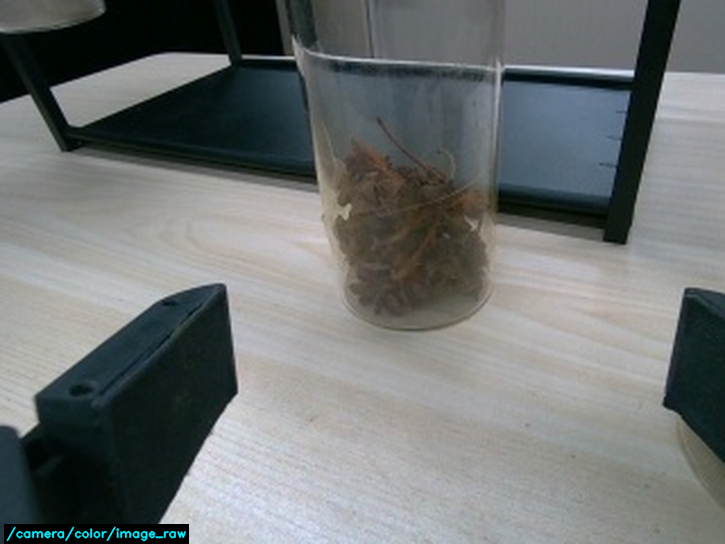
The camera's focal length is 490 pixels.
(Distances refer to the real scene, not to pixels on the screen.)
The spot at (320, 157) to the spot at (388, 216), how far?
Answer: 30 mm.
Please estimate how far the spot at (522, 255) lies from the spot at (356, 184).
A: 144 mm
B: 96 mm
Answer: B
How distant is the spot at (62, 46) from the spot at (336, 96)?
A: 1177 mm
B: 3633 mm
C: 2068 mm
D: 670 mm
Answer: A
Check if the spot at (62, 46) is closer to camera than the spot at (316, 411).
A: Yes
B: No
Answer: B
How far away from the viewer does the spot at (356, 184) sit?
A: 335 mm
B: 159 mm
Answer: B
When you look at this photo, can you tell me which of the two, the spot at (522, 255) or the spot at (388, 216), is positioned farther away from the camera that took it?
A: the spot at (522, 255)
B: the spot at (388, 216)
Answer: A
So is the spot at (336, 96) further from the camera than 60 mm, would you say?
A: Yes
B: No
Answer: A
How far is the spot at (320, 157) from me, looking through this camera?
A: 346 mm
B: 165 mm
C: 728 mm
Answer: B
